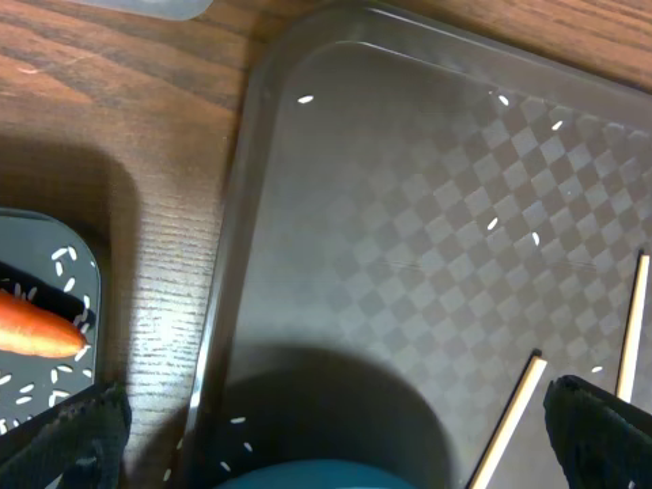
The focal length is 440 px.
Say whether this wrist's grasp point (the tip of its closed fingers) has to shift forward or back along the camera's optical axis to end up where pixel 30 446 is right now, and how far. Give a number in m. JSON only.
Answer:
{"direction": "back", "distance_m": 0.028}

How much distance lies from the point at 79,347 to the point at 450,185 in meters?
0.187

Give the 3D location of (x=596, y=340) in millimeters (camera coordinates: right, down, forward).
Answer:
(162, 57, 256)

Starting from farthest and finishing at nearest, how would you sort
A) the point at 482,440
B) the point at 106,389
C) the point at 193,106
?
the point at 482,440
the point at 193,106
the point at 106,389

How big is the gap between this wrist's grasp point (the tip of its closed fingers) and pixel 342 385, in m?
0.142

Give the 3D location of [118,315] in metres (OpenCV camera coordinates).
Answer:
(-0.096, 0.033, 0.207)

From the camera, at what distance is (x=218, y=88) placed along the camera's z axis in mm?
197

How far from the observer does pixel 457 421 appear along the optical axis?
248 mm

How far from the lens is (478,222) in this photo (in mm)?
229

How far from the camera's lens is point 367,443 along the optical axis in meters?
0.240

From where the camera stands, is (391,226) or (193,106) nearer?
(193,106)

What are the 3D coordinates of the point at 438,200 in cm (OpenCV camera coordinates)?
(5.7, -2.2, 22.3)

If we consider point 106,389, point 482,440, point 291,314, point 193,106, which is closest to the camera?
point 106,389

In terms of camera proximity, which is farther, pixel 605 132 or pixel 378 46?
pixel 605 132

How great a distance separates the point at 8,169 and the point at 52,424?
15.7 cm

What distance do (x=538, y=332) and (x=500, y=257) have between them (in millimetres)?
53

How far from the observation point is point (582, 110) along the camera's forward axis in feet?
0.751

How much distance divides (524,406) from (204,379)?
7.17 inches

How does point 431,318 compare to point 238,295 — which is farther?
point 431,318

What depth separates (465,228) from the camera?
0.750 feet

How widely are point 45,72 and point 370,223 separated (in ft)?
0.506

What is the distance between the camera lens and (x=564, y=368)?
0.839 feet

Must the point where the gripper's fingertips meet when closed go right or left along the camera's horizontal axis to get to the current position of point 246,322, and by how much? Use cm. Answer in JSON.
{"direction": "left", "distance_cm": 4.0}

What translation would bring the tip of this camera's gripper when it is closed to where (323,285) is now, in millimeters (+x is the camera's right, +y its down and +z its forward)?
(-3, -13, 124)

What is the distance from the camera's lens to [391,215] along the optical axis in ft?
0.721

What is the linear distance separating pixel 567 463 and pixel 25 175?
217mm

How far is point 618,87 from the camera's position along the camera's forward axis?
0.725 ft
